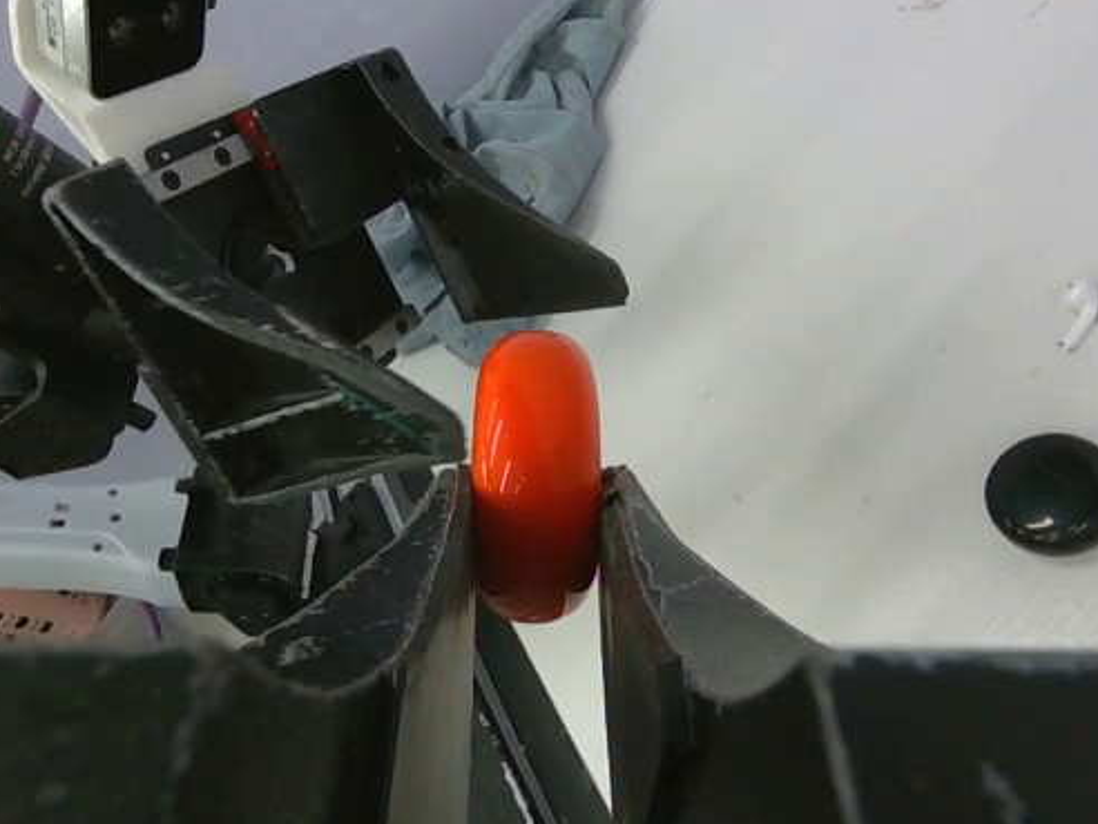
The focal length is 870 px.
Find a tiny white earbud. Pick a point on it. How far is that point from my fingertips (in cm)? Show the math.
Where the fingertips would meet: at (542, 485), depth ≈ 14.9 cm
Tiny white earbud: at (1081, 295), depth ≈ 36.8 cm
Forward = object depth - fingertip depth = 36.8 - 14.9 = 21.9 cm
Right of the fingertips ≈ 22.7 cm
Down from the fingertips ≈ -5.6 cm
Straight-line distance = √(forward² + right² + down²) = √(21.9² + 22.7² + (-5.6)²) = 32.0 cm
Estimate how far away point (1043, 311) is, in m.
0.384
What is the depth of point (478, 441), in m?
0.132
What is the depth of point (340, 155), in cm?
29.0
